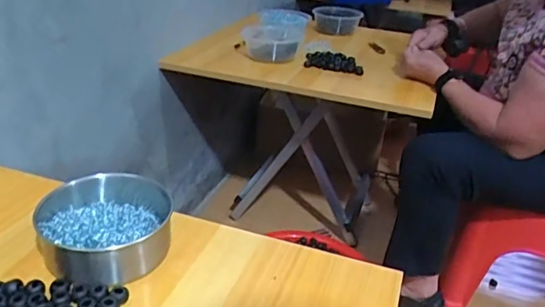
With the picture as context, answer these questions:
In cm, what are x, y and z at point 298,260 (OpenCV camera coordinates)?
(2.8, 11.4, 52.6)

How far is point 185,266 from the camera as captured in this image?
52.2 centimetres

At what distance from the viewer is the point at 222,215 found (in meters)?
1.450

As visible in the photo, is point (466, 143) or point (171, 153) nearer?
point (466, 143)

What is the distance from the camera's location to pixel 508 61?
0.955 metres

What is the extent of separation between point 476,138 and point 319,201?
72.7 cm

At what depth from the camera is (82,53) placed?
0.856m

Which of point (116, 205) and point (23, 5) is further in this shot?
point (23, 5)

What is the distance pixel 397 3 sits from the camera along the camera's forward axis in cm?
191.7

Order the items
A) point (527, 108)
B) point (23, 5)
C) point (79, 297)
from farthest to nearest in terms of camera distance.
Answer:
point (527, 108)
point (23, 5)
point (79, 297)

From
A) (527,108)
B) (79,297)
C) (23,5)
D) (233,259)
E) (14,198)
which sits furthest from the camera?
(527,108)

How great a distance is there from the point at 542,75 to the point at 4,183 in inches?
33.32

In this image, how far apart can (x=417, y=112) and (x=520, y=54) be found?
207 millimetres

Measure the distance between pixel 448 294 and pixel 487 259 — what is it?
13.3cm

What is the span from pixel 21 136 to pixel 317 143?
880mm

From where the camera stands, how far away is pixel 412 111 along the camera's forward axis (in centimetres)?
97.4

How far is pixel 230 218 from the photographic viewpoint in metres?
1.465

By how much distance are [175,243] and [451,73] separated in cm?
75.8

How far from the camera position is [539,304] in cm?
128.8

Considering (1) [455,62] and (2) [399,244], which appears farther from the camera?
(1) [455,62]

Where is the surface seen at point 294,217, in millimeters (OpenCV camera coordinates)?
(67, 199, 1525)

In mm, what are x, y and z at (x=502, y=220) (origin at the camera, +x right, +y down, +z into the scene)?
(477, 139, 1018)

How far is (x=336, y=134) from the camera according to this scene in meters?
1.513
